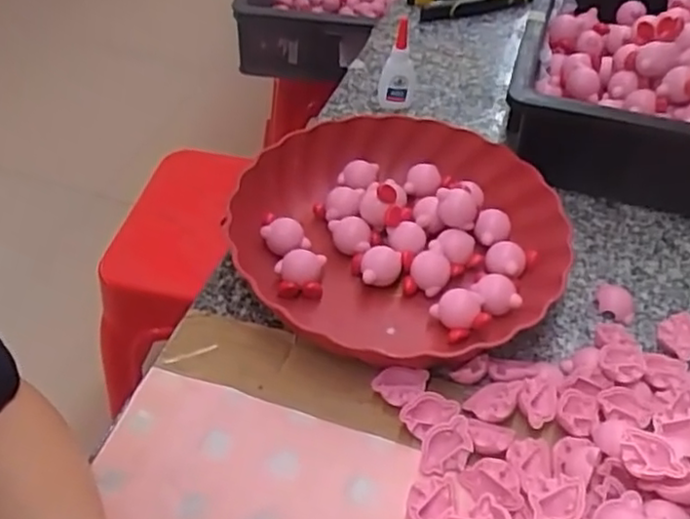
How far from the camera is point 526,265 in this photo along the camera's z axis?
49.5 centimetres

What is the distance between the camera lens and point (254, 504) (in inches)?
14.84

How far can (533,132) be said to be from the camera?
53.7 cm

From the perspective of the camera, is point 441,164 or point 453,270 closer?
point 453,270

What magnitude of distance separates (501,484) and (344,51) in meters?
0.78

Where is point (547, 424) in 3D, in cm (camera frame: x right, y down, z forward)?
(12.6, 10.3, 42.4)

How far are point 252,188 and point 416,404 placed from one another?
0.20 meters

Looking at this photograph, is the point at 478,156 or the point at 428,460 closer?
the point at 428,460

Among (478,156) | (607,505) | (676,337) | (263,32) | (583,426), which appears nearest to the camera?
(607,505)

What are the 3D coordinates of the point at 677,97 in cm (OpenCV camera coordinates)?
(27.1, -13.2, 55.3)

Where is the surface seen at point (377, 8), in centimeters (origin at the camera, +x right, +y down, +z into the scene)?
(5.6, -43.2, 116.8)

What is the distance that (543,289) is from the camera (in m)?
0.47

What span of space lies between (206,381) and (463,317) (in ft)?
0.57

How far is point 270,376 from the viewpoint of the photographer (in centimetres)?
43.7

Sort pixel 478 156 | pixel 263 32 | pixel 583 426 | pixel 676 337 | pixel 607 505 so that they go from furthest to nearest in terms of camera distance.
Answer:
pixel 263 32, pixel 478 156, pixel 676 337, pixel 583 426, pixel 607 505

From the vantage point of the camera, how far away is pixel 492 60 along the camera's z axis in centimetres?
71.9

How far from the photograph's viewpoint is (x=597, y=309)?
0.49 meters

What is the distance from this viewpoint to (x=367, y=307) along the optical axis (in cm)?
49.0

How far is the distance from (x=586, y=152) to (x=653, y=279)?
0.11 meters

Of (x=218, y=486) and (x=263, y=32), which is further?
(x=263, y=32)

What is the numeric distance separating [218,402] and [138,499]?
0.242ft

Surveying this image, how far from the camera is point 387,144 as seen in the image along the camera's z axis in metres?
0.56

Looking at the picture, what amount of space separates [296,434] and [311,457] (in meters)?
0.02
